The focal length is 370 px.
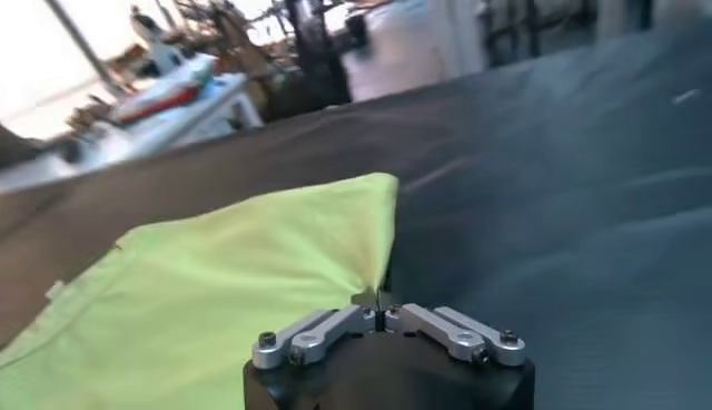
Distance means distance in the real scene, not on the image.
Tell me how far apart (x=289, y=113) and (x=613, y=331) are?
73.74 inches

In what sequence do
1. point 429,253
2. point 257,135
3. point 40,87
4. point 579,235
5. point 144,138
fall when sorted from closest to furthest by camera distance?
point 579,235
point 429,253
point 257,135
point 144,138
point 40,87

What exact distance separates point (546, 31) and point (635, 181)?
10.191 feet

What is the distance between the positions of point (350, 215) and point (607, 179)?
0.600ft

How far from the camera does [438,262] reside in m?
0.25

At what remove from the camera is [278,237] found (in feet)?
0.95

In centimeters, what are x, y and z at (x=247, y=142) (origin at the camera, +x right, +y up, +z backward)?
(-17.4, 10.9, -57.6)

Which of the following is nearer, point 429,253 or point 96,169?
point 429,253

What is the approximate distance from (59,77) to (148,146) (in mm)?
3487

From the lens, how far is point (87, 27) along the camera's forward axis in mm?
3514

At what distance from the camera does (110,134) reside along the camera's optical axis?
1085 mm

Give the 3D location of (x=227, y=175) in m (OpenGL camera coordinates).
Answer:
(-0.177, 0.048, -0.497)

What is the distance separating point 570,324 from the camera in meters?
0.18

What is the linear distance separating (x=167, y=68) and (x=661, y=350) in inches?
122.28

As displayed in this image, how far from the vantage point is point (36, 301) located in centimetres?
40.3

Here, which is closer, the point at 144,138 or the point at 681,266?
the point at 681,266

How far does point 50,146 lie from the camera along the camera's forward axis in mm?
1255

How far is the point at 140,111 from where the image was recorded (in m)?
1.04

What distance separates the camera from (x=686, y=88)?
0.30 metres

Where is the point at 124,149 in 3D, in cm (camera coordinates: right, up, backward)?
(-55.7, 14.5, -86.4)

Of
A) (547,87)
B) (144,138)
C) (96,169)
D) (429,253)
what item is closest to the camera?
(429,253)

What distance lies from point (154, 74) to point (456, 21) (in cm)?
242.0

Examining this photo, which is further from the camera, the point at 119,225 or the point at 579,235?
the point at 119,225
